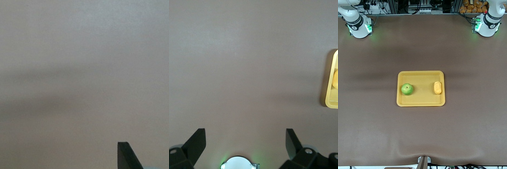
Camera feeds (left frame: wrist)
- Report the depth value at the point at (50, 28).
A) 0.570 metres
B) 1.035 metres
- A)
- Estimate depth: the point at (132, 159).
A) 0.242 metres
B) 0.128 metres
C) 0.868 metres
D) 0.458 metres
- B)
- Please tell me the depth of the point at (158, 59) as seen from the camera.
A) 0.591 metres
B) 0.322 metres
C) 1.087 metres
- A)
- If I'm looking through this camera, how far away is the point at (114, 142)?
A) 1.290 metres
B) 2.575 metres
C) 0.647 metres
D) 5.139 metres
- C)
